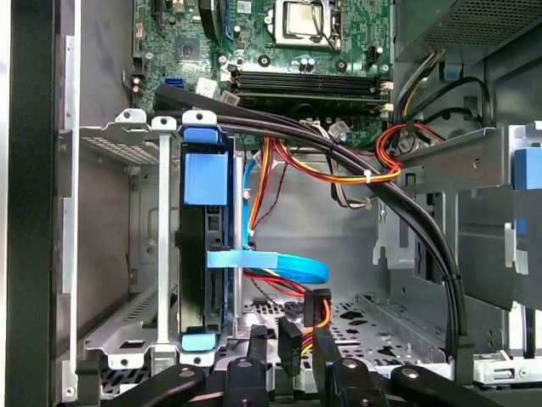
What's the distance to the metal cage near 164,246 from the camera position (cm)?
It's 17.3 centimetres away.
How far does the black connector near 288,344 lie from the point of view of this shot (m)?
It's about 0.158 metres away.
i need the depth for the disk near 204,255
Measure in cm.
The camera is 17.5 centimetres from the disk near 204,255.
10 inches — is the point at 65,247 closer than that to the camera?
Yes
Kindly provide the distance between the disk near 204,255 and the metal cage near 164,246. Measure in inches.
The distance is about 0.8 inches.
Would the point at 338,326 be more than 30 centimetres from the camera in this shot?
No
